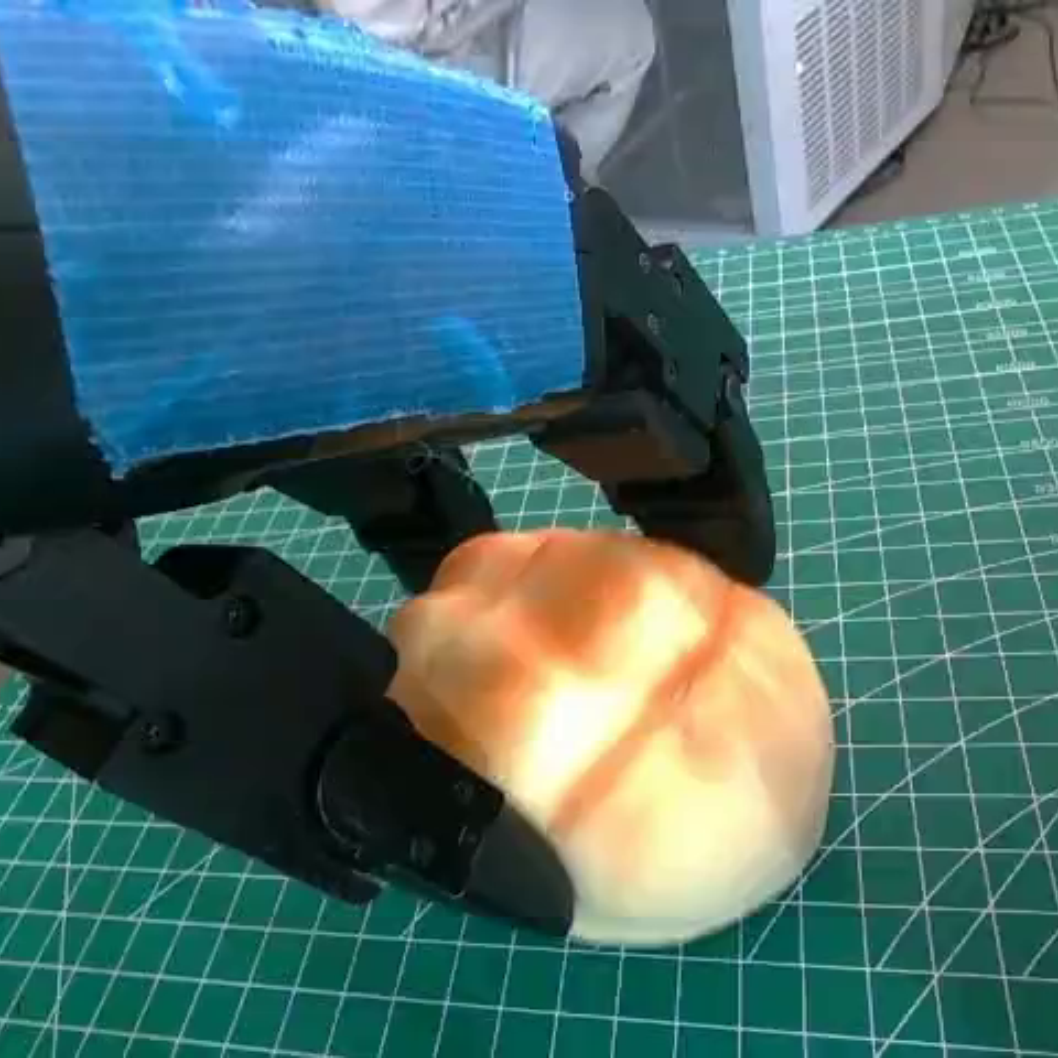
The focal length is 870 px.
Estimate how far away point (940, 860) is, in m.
0.138
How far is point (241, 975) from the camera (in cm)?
15.3
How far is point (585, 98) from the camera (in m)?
1.255
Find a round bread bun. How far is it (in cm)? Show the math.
Position in the image: (618, 739)
Edges: (542, 529), (705, 934)
Span in pixels = sqrt((705 - 542)^2 + (934 - 529)^2) = 437 px
Physical span ≈ 6.6 cm
Depth = focal length * physical span / span in pixels = 870 * 6.6 / 437 = 13.1 cm
